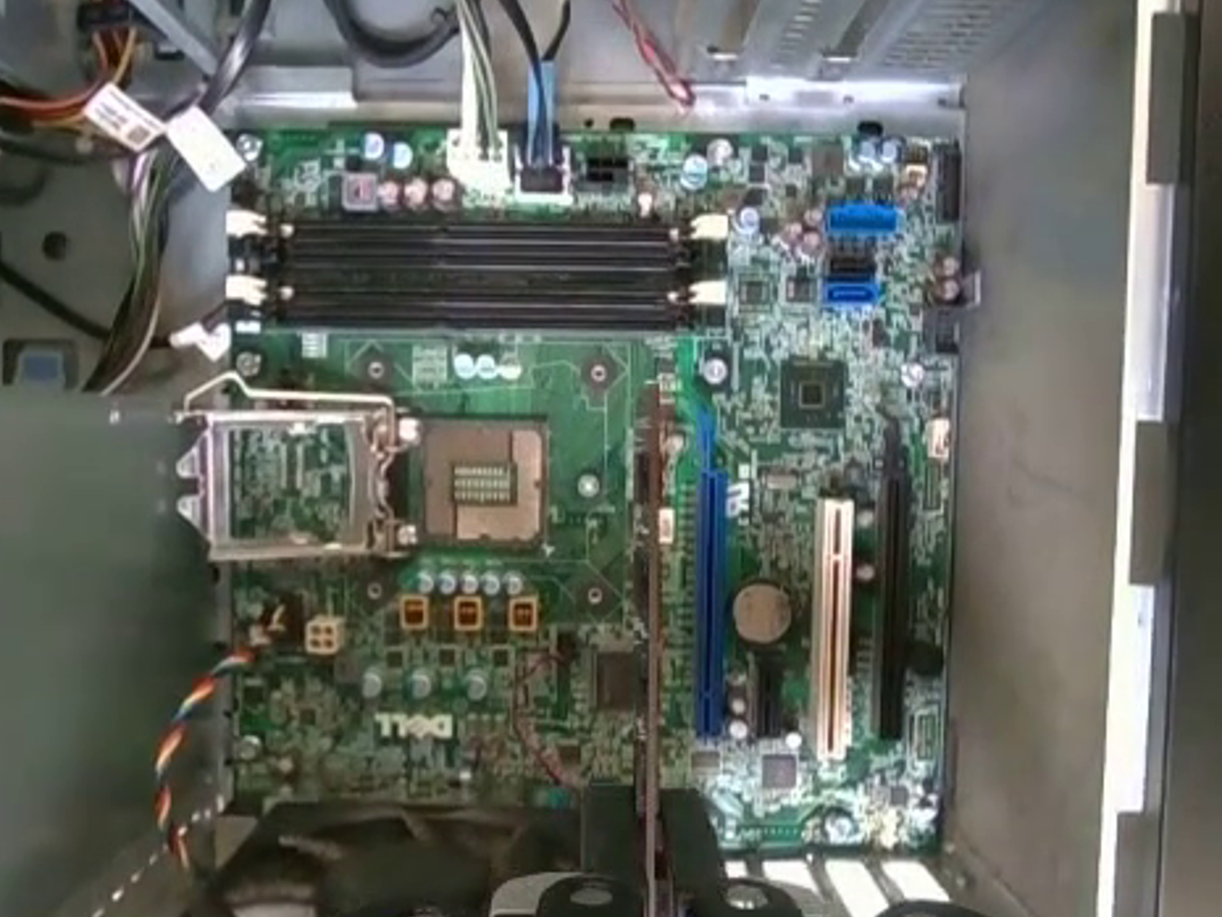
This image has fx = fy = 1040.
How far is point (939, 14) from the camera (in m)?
0.290
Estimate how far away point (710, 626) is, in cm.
34.4
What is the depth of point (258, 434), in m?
0.350
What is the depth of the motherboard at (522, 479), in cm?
34.2
